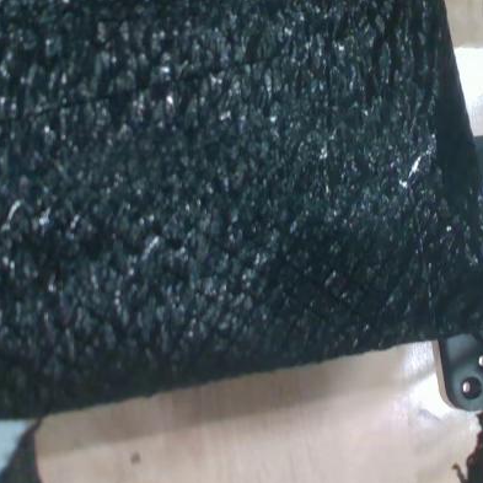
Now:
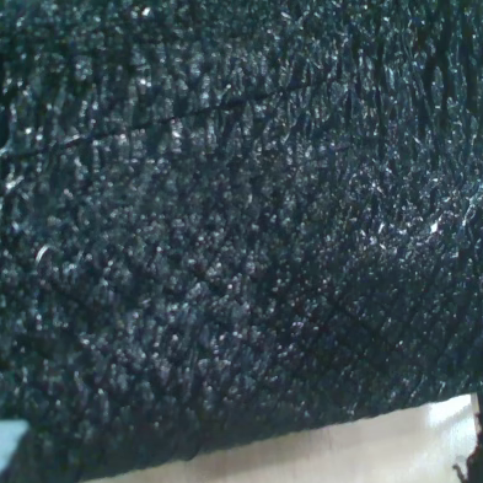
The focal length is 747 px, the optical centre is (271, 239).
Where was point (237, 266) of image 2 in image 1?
[192, 223]
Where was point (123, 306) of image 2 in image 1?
[87, 258]
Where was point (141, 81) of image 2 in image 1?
[106, 57]
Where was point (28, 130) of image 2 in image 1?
[3, 100]
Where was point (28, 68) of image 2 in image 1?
[4, 45]
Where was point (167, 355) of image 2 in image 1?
[128, 302]
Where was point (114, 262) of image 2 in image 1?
[79, 218]
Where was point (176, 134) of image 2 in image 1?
[137, 104]
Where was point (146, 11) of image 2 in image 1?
out of view
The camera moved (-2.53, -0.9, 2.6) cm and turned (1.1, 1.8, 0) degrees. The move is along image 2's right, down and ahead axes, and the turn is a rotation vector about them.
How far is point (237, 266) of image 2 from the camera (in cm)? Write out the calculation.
Match in image 1: (192, 223)
Lens distortion: small
Without the rotation = (192, 223) rotated by (-1.1, -1.8, 0) degrees = (168, 237)
Disparity in x = 168 - 237 = -69 px
Pixels from centre = 168 - 271 = -103 px
Depth = (focal length * move right - pixels from centre * move ahead) / disparity = (747 * (-2.53) - (-103) * 2.6) / (-69) = (-1889.91 - (-267.8)) / (-69) = -1622.11 / (-69) = 23.5 cm
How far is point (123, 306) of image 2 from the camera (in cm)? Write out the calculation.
Match in image 1: (87, 258)
Lens distortion: small
Without the rotation = (87, 258) rotated by (-1.1, -1.8, 0) degrees = (62, 273)
Disparity in x = 62 - 123 = -61 px
Pixels from centre = 62 - 271 = -209 px
Depth = (focal length * move right - pixels from centre * move ahead) / disparity = (747 * (-2.53) - (-209) * 2.6) / (-61) = (-1889.91 - (-543.4)) / (-61) = -1346.51 / (-61) = 22.1 cm
